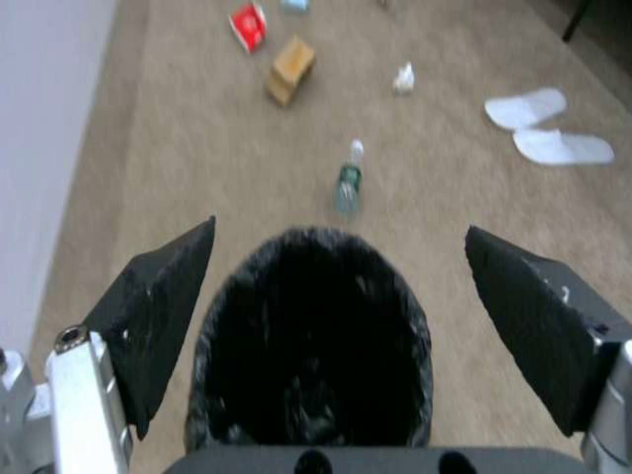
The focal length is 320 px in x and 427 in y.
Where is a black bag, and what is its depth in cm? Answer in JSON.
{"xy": [313, 351], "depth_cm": 53.5}
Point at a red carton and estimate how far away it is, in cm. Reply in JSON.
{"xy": [247, 20], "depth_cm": 104.8}
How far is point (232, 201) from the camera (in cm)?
75.7
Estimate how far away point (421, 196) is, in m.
0.802
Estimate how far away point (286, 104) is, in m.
0.931
